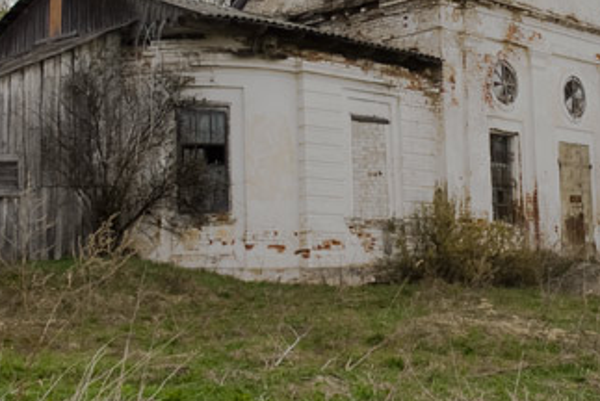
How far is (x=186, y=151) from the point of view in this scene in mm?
16698

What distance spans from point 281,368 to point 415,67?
38.9 ft

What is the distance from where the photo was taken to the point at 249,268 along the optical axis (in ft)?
54.3

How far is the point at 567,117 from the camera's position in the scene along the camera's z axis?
2151 centimetres

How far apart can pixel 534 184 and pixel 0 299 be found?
1193 cm

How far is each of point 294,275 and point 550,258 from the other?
5605 mm

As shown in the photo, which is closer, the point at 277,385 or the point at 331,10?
the point at 277,385

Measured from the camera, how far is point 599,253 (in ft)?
71.0

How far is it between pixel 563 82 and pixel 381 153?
559 centimetres

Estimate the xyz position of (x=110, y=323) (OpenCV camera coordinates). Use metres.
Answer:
(-1.98, 1.30, 11.36)

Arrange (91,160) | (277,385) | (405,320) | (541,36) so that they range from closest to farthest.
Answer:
(277,385) < (405,320) < (91,160) < (541,36)

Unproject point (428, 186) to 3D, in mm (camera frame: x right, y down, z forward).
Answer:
(2374, -257, 18860)

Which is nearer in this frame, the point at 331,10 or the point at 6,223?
the point at 6,223

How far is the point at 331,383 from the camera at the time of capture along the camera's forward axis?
6.96 m

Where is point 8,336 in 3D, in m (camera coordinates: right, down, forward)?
(-2.55, 1.19, 9.60)

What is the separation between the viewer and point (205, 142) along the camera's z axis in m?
16.7

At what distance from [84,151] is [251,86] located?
9.75 ft

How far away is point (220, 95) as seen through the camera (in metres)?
16.8

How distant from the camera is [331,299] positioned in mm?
14878

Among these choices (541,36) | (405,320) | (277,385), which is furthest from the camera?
(541,36)

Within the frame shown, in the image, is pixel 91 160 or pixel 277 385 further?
pixel 91 160

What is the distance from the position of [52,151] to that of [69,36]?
3.86 meters

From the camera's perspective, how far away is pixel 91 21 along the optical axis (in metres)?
18.3
